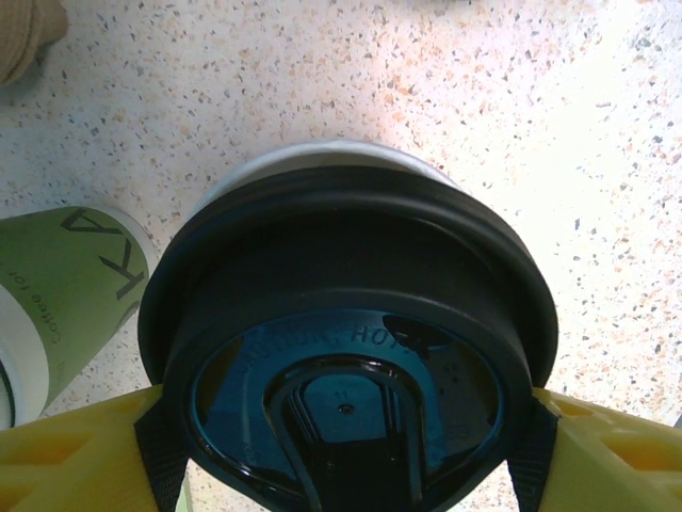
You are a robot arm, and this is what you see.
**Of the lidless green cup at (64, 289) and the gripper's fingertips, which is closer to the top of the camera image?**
The lidless green cup at (64, 289)

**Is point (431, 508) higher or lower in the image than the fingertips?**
Lower

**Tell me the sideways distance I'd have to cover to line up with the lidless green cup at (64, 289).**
Left: 10.7 centimeters

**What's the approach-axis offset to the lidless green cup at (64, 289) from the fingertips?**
6.3 centimeters

